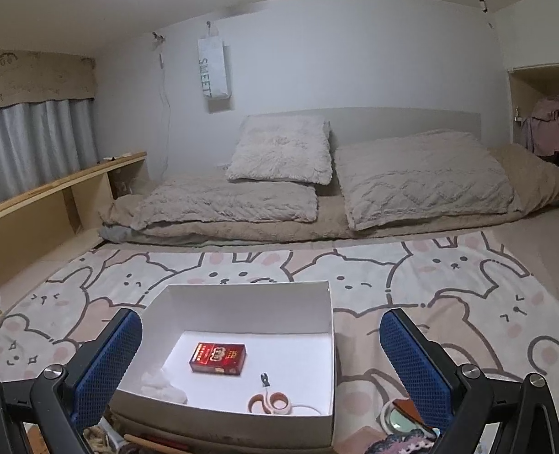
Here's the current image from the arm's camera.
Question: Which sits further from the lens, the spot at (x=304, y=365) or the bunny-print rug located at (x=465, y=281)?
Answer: bunny-print rug located at (x=465, y=281)

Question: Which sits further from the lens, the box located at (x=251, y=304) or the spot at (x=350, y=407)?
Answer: box located at (x=251, y=304)

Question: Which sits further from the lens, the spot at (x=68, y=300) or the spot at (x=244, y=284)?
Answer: spot at (x=68, y=300)

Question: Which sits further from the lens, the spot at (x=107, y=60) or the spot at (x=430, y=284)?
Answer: spot at (x=107, y=60)

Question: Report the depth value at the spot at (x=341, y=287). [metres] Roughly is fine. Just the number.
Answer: 0.63

